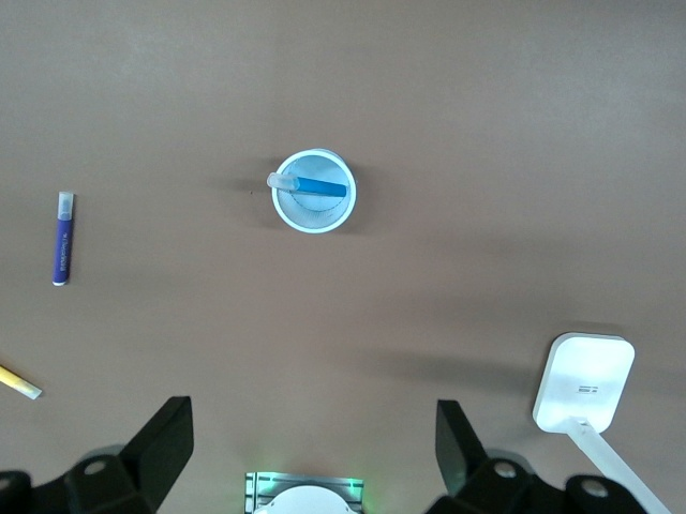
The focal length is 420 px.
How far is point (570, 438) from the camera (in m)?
0.66
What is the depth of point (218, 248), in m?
0.56
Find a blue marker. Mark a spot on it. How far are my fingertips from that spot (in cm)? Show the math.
Where the fingertips would meet: pixel (318, 409), depth: about 16.4 cm
Blue marker: pixel (65, 206), depth: about 53.7 cm
Ahead = object depth - fingertip depth = 53.7 - 16.4 = 37.3 cm
Right of the fingertips: about -35.4 cm
Down from the fingertips: about -12.8 cm
Total distance = sqrt(ahead^2 + right^2 + down^2) = sqrt(37.3^2 + (-35.4)^2 + (-12.8)^2) = 53.0 cm
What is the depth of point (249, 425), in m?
0.65
